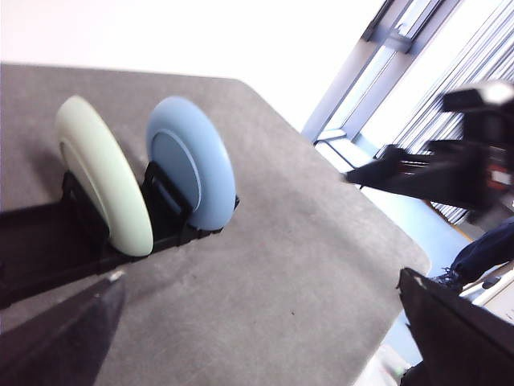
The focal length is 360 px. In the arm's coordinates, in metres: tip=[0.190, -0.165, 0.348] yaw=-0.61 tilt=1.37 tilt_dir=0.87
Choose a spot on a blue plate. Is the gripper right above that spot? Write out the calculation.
Blue plate: pixel (185, 142)
Where the gripper would land: below the image
Gap right in the image ≈ -0.048 m
Gap up in the image ≈ 0.330 m
Image right, in the arm's axes = (cos(yaw), sin(yaw)) = (cos(-0.61), sin(-0.61)) = (0.820, -0.573)
Image up, in the arm's axes = (-sin(yaw), cos(yaw)) = (0.573, 0.820)
Move = gap right × image right + gap up × image up = -0.048 × (0.820, -0.573) + 0.330 × (0.573, 0.820) = (0.150, 0.298) m
Target = tip + move = (0.190, -0.165) + (0.150, 0.298) = (0.340, 0.133) m
Distance to move = √(0.150² + 0.298²) = 0.334 m
Lined up (within 0.02 m)? 0.334 ≥ 0.02, so no
